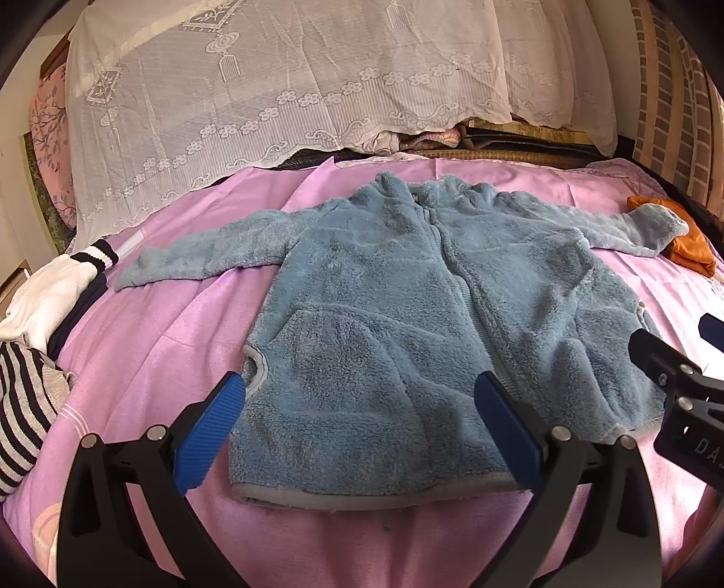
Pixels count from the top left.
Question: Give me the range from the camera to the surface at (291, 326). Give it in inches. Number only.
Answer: 7.9

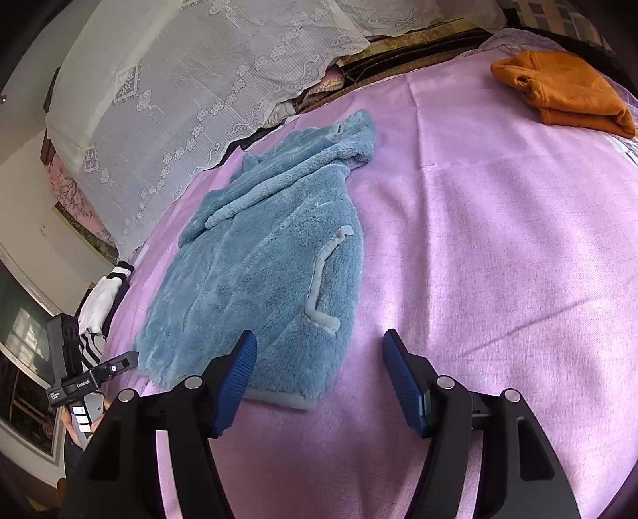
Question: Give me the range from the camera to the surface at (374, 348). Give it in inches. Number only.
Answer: 4.6

